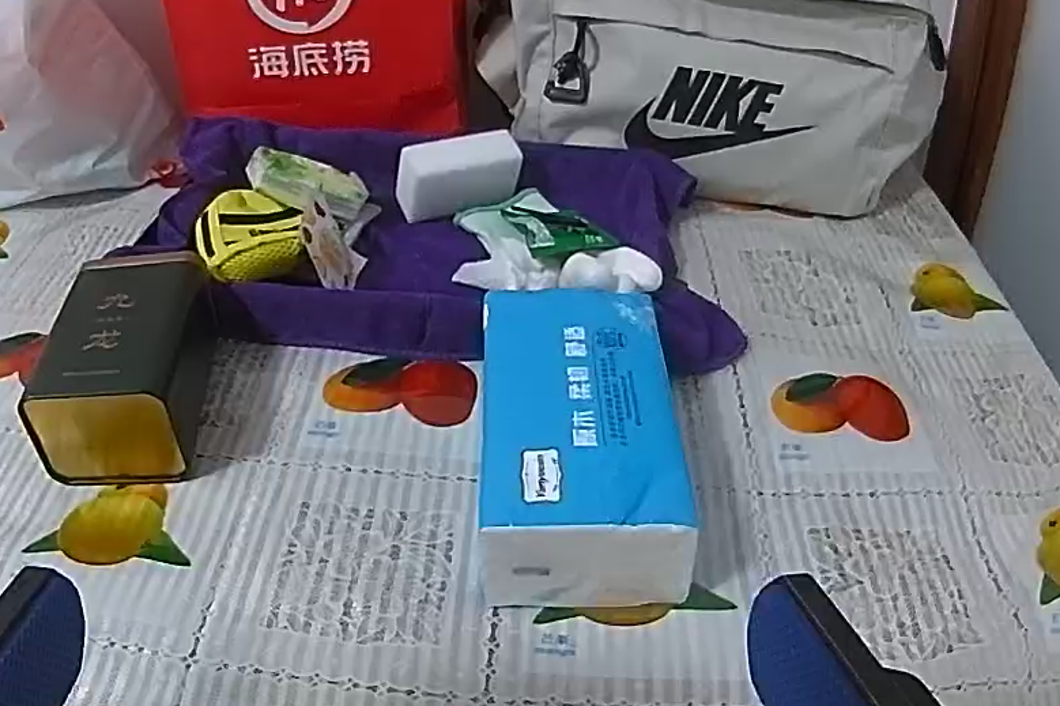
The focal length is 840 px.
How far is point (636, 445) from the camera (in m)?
0.34
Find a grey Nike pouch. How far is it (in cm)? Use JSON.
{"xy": [715, 79], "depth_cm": 55.8}
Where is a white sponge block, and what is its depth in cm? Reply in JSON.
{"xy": [459, 174], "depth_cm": 56.4}
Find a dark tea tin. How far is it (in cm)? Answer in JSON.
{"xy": [119, 378], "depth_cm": 38.3}
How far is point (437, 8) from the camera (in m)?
0.59
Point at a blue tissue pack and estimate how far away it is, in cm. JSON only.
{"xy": [585, 446], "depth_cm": 33.9}
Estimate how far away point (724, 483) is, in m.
0.39
